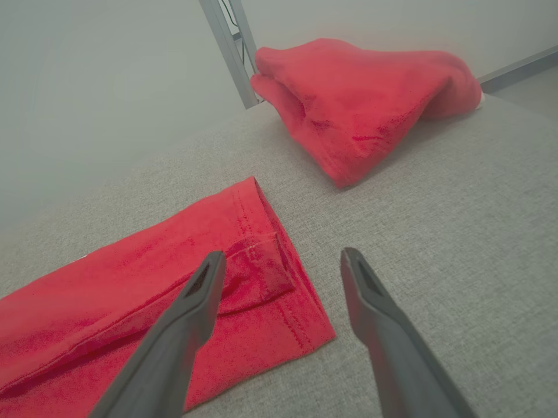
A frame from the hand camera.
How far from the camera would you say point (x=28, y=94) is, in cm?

52.1 cm

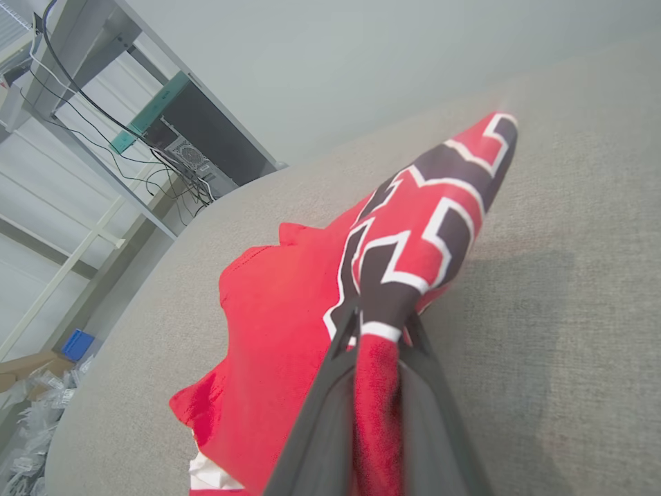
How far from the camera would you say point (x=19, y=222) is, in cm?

181.1 cm

